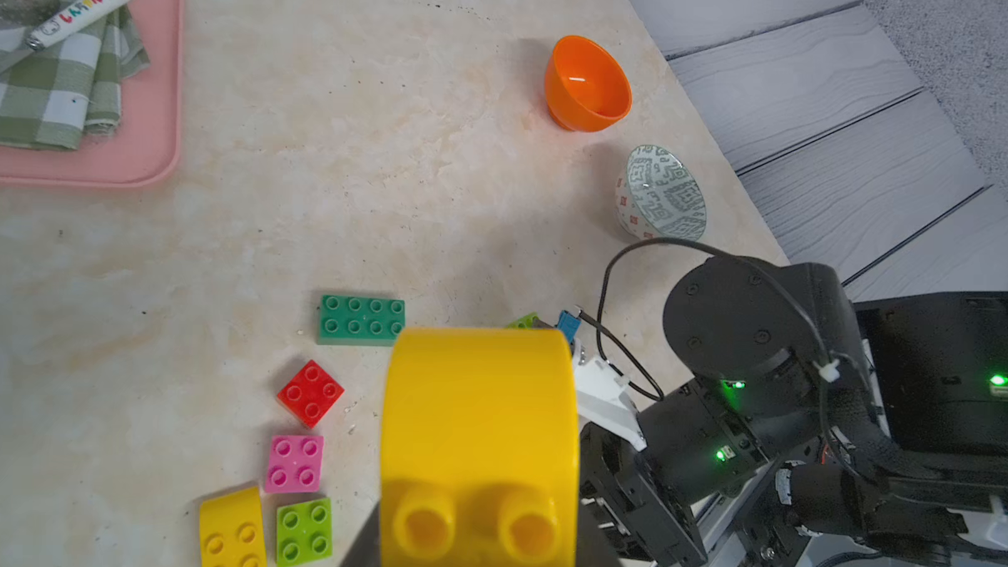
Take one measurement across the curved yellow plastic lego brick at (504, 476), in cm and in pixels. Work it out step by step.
Physical size ≈ 3.2 cm
Endpoints: (380, 476), (579, 476)
Size in pixels = 579 - 380 = 199 px
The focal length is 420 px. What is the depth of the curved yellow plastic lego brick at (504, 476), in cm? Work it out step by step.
Distance = focal length * physical size / size in pixels = 420 * 3.2 / 199 = 6.8 cm
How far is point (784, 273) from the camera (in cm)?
18.5
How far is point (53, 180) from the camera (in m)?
0.27
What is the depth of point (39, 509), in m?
0.22
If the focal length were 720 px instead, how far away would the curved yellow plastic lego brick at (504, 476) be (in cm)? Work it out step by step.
Distance = focal length * physical size / size in pixels = 720 * 3.2 / 199 = 11.6 cm
